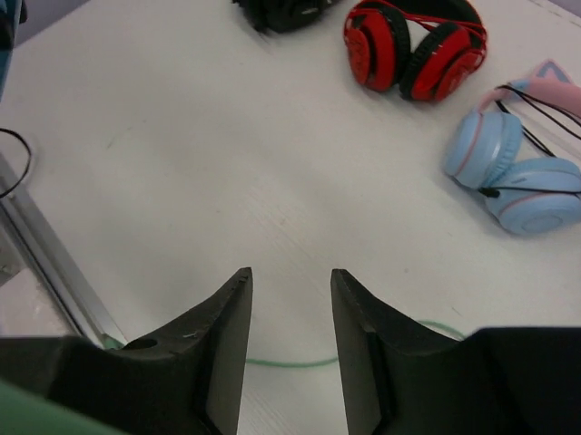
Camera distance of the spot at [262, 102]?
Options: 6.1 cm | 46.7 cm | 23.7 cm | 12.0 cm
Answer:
46.7 cm
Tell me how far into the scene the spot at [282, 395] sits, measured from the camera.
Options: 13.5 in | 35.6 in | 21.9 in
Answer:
13.5 in
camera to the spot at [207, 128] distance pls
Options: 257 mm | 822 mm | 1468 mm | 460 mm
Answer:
460 mm
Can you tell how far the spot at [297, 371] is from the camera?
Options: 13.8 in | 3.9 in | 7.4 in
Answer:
13.8 in
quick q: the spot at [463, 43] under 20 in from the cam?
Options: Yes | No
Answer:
Yes
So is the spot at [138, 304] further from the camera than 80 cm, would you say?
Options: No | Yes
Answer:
No
